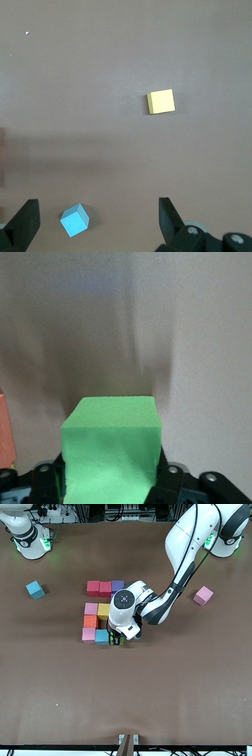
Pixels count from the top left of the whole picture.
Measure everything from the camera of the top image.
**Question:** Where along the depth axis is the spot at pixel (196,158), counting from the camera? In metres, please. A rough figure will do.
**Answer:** Estimated at 0.64 metres.

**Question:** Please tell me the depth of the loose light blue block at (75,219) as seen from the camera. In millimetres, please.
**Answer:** The depth is 580 millimetres.

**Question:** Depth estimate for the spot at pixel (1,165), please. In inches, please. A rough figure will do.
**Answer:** Roughly 24 inches from the viewpoint.

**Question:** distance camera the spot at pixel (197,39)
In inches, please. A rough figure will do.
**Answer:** 24 inches.

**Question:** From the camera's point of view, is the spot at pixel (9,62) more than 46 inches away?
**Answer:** Nope.

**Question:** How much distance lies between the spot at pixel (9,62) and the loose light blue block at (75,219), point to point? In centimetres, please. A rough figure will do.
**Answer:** That's roughly 51 centimetres.

